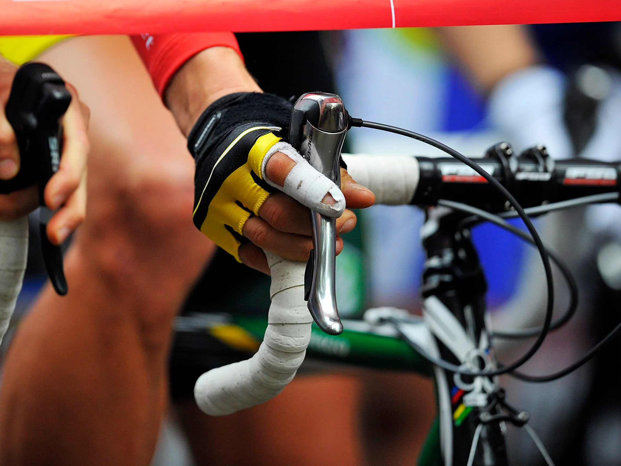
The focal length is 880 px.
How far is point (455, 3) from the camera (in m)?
0.622
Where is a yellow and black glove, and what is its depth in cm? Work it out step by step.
Pixel: (244, 163)
Opposite edges: (239, 260), (242, 93)
Size in pixels = √((242 − 239)² + (260 − 93)²) = 167 px
Actual size ≈ 11.1 cm
Distance from the camera = focal length × actual size / size in pixels = 880 × 11.1 / 167 = 58.5 cm
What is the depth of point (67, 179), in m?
0.558
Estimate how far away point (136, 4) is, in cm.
59.9
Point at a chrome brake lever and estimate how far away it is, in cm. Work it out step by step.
Pixel: (324, 157)
Opposite edges: (319, 93), (326, 332)
Size in pixels = √((326 − 319)² + (332 − 93)²) = 239 px
Actual size ≈ 14.3 cm
Distance from the camera = focal length × actual size / size in pixels = 880 × 14.3 / 239 = 52.7 cm
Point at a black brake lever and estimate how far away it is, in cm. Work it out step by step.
Pixel: (35, 149)
Opposite edges: (26, 65), (58, 294)
Size in pixels = √((58 − 26)² + (294 − 65)²) = 231 px
Actual size ≈ 14.4 cm
Distance from the camera = focal length × actual size / size in pixels = 880 × 14.4 / 231 = 54.9 cm
